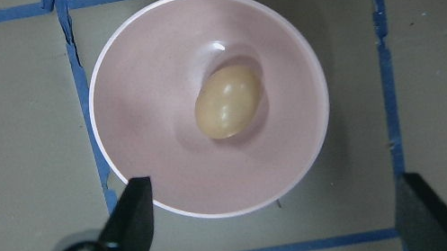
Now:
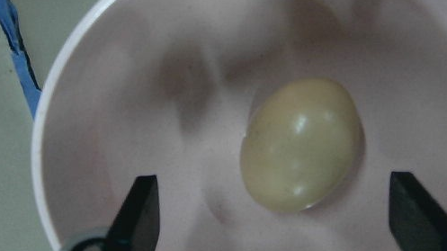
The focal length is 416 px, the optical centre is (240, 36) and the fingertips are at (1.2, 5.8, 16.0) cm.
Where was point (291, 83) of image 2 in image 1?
[224, 67]
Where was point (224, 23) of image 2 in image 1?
[190, 34]
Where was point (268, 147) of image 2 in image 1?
[209, 100]
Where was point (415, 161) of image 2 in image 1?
[287, 111]
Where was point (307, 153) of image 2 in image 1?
[229, 104]
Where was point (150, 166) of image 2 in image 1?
[145, 112]
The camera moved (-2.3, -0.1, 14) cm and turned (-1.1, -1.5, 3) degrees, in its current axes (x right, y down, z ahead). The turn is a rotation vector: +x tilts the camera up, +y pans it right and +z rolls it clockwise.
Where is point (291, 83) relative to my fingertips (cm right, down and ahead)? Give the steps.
Same point in image 1: (224, 67)
Lens distortion: small
With the camera's turn undone = (224, 67) rotated by (1.1, 1.5, -3) degrees = (236, 59)
Disparity in x = 236 − 291 = -55 px
Pixels from centre = 236 − 240 = -4 px
Depth = (focal length × move right − pixels from centre × move ahead) ÷ disparity = (416 × (-2.3) − (-4) × 14) ÷ (-55) = (-956.8 − (-56)) ÷ (-55) = -900.8 ÷ (-55) = 16.4 cm
Right of the camera = (x − centre x) × depth ÷ focal length = (291 − 240) × 16.4 ÷ 416 = 2.0 cm
Down from the camera = (y − centre y) × depth ÷ focal length = (83 − 36) × 16.4 ÷ 416 = 1.9 cm
Offset = (right, down, depth) − fingertips = (2.0, 1.9, 16.4) − (1.2, 5.8, 16.0) = (0.8, -3.9, 0.4) cm
Is that point where the fingertips would close? no
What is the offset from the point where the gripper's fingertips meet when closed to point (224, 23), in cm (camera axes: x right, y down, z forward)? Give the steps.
Same point in image 1: (190, 34)
Lens distortion: small
With the camera's turn undone = (190, 34) rotated by (1.1, 1.5, -3) degrees = (201, 28)
Disparity in x = 201 − 224 = -23 px
Pixels from centre = 201 − 240 = -39 px
Depth = (focal length × move right − pixels from centre × move ahead) ÷ disparity = (416 × (-2.3) − (-39) × 14) ÷ (-23) = (-956.8 − (-546)) ÷ (-23) = -410.8 ÷ (-23) = 17.9 cm
Right of the camera = (x − centre x) × depth ÷ focal length = (224 − 240) × 17.9 ÷ 416 = -0.7 cm
Down from the camera = (y − centre y) × depth ÷ focal length = (23 − 36) × 17.9 ÷ 416 = -0.6 cm
Offset = (right, down, depth) − fingertips = (-0.7, -0.6, 17.9) − (1.2, 5.8, 16.0) = (-1.9, -6.4, 1.9) cm
Is that point where the fingertips would close? no
